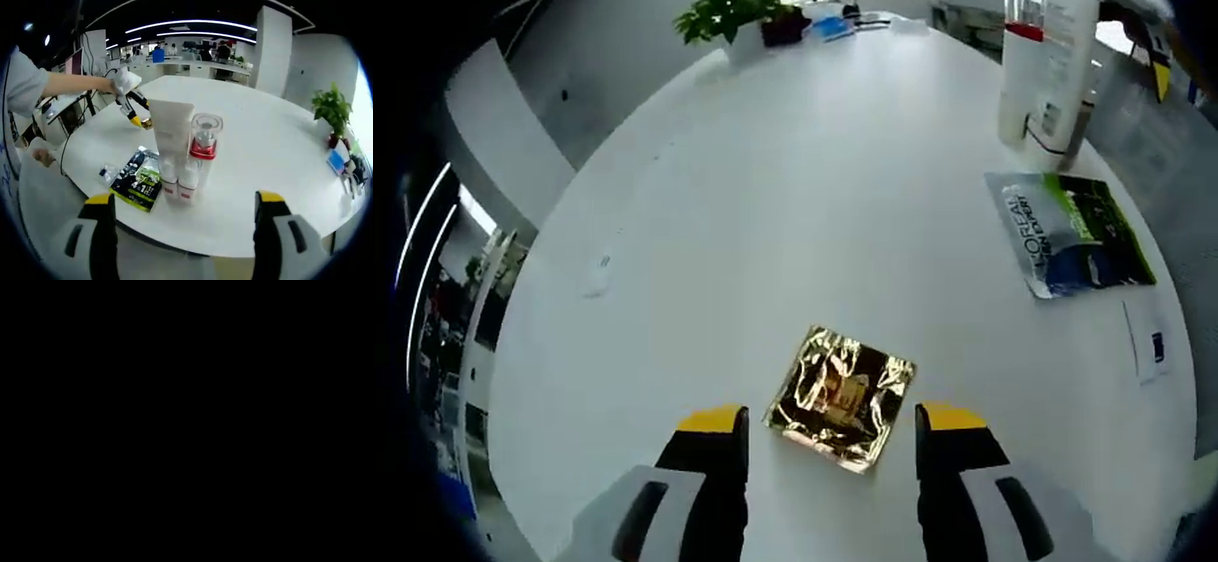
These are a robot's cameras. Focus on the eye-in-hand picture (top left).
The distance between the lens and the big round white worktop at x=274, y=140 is 14.5 inches.
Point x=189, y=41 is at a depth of 150.8 inches.
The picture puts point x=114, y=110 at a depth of 20.7 inches.
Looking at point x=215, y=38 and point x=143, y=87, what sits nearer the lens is point x=143, y=87.
